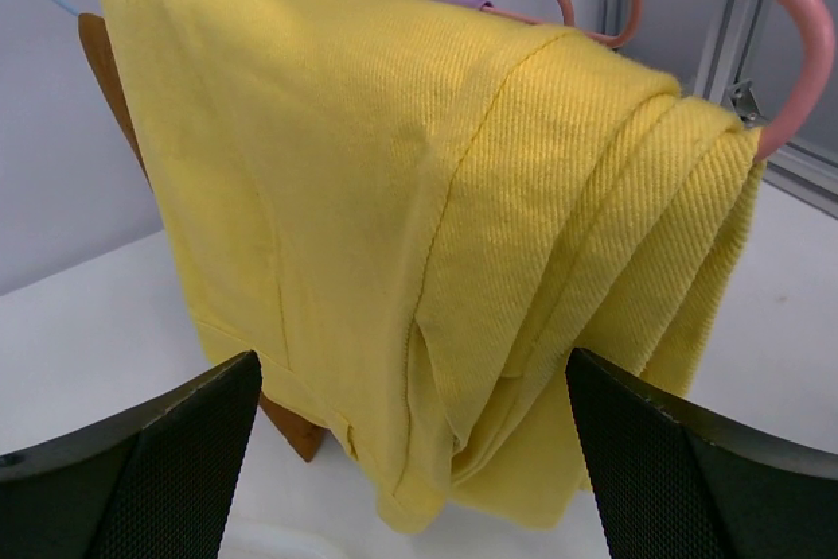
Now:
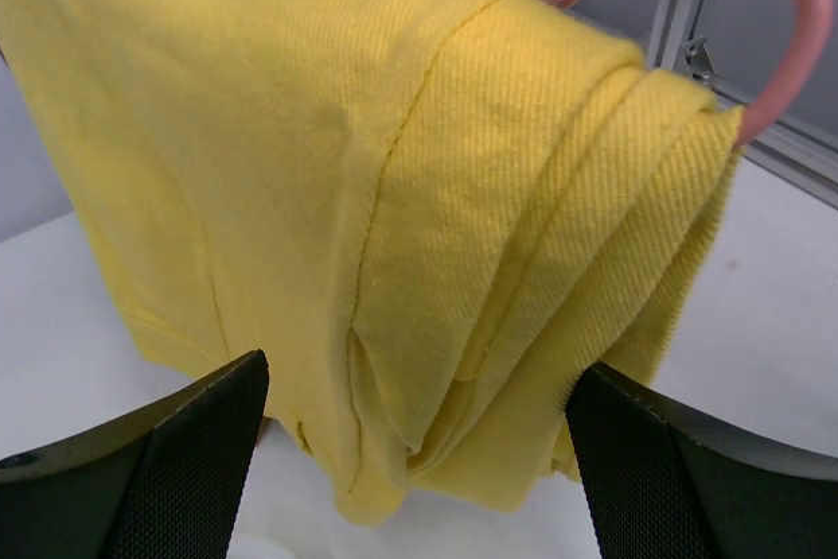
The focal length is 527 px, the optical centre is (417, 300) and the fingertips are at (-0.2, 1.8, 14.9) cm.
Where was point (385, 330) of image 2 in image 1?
[444, 320]
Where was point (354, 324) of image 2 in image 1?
[416, 315]
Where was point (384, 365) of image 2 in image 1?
[440, 354]
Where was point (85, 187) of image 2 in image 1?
[176, 201]
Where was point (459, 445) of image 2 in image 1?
[502, 448]
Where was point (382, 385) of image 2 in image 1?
[437, 374]
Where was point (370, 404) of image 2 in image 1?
[423, 397]
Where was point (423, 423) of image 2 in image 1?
[472, 414]
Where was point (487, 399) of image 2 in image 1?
[532, 396]
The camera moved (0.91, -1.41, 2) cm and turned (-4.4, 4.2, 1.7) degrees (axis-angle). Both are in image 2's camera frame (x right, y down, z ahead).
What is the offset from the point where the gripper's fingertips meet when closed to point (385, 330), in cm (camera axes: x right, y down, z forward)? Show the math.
Same point in image 1: (444, 320)
Lens distortion: small
With the camera's turn undone = (444, 320) rotated by (4.4, -4.2, -1.7) degrees = (405, 279)
Shift in y = 279 - 330 = -51 px
Pixels from centre = 279 - 300 = -21 px
Depth = (focal length * move down - pixels from centre * move ahead) / shift = (527 * (-1.41) - (-21) * 2) / (-51) = (-743.07 - (-42)) / (-51) = -701.07 / (-51) = 13.7 cm
Right of the camera = (x - centre x) * depth / focal length = (385 - 417) * 13.7 / 527 = -0.8 cm
Down from the camera = (y - centre y) * depth / focal length = (330 - 300) * 13.7 / 527 = 0.8 cm
From the fingertips = (right, down, depth) - fingertips = (-0.8, 0.8, 13.7) - (-0.2, 1.8, 14.9) = (-0.6, -1.0, -1.2) cm
Would the fingertips close on that exact spot? maybe
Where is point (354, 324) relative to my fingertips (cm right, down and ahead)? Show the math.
Same point in image 1: (416, 315)
Lens distortion: small
With the camera's turn undone = (416, 315) rotated by (4.4, -4.2, -1.7) degrees = (377, 275)
Shift in y = 275 - 324 = -49 px
Pixels from centre = 275 - 300 = -25 px
Depth = (focal length * move down - pixels from centre * move ahead) / shift = (527 * (-1.41) - (-25) * 2) / (-49) = (-743.07 - (-50)) / (-49) = -693.07 / (-49) = 14.1 cm
Right of the camera = (x - centre x) * depth / focal length = (354 - 417) * 14.1 / 527 = -1.7 cm
Down from the camera = (y - centre y) * depth / focal length = (324 - 300) * 14.1 / 527 = 0.6 cm
From the fingertips = (right, down, depth) - fingertips = (-1.7, 0.6, 14.1) - (-0.2, 1.8, 14.9) = (-1.5, -1.2, -0.8) cm
Would the fingertips close on that exact spot? maybe
